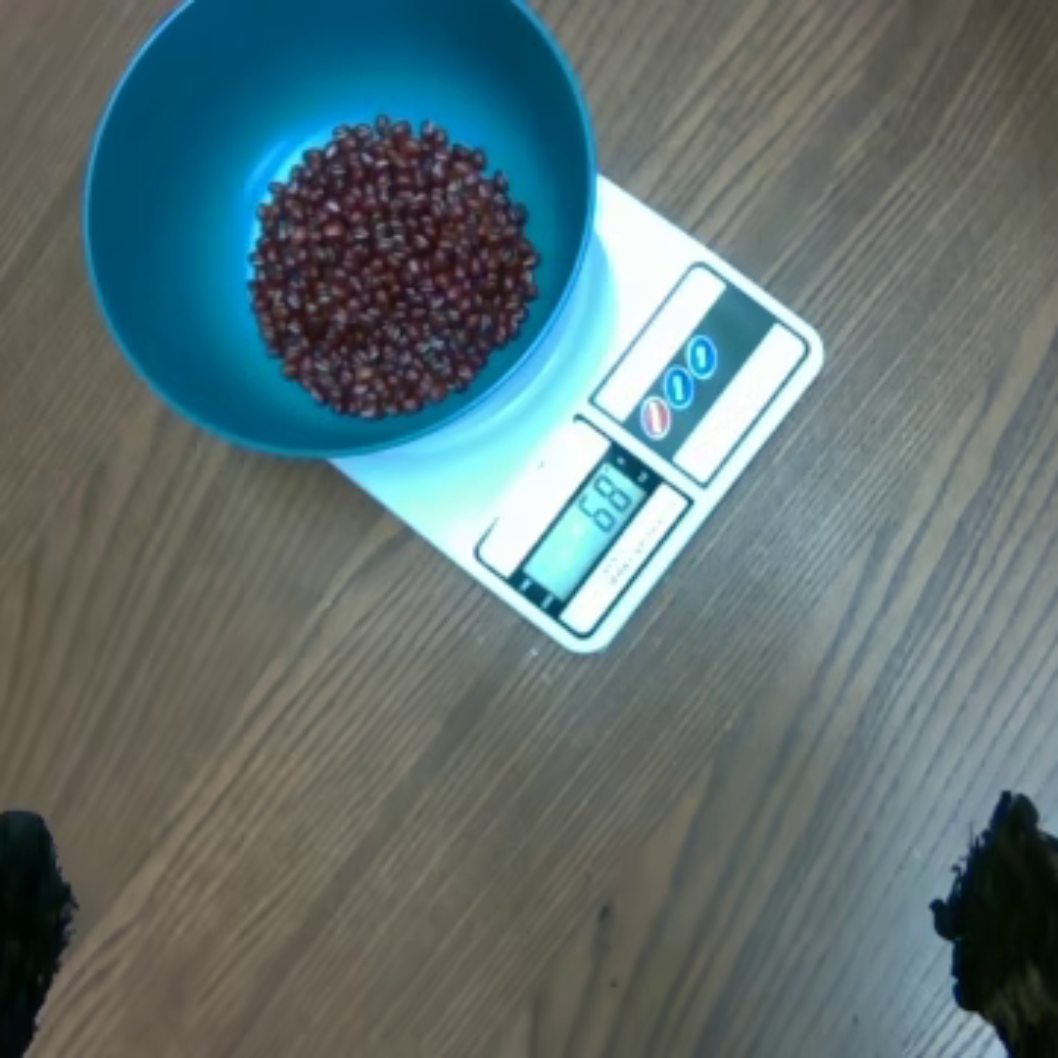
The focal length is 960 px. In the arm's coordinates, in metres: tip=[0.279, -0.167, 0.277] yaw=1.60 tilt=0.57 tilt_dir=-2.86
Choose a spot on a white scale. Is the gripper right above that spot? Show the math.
White scale: at (562, 489)
Spot straight below the gripper: (636, 684)
Error right in the image ≈ -0.028 m
Error up in the image ≈ 0.075 m
Image right, in the arm's axes = (cos(yaw), sin(yaw)) = (cos(1.60), sin(1.60)) = (-0.029, 1.000)
Image up, in the arm's axes = (-sin(yaw), cos(yaw)) = (-1.000, -0.029)
Move = error right * image right + error up * image up = -0.028 * (-0.029, 1.000) + 0.075 * (-1.000, -0.029) = (-0.074, -0.030) m
Goal = tip + move = (0.279, -0.167) + (-0.074, -0.030) = (0.205, -0.197) m
Distance to move = sqrt((-0.074)^2 + (-0.030)^2) = 0.080 m
Lined up (within 0.02 m)? 0.080 >= 0.02, so no
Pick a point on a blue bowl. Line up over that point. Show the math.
Blue bowl: at (268, 72)
Spot straight below the gripper: (636, 684)
Error right in the image ≈ -0.129 m
Error up in the image ≈ 0.219 m
Image right, in the arm's axes = (cos(yaw), sin(yaw)) = (cos(1.60), sin(1.60)) = (-0.029, 1.000)
Image up, in the arm's axes = (-sin(yaw), cos(yaw)) = (-1.000, -0.029)
Move = error right * image right + error up * image up = -0.129 * (-0.029, 1.000) + 0.219 * (-1.000, -0.029) = (-0.215, -0.135) m
Goal = tip + move = (0.279, -0.167) + (-0.215, -0.135) = (0.064, -0.302) m
Distance to move = sqrt((-0.215)^2 + (-0.135)^2) = 0.254 m
Lined up already (within 0.02 m)? 0.254 >= 0.02, so no
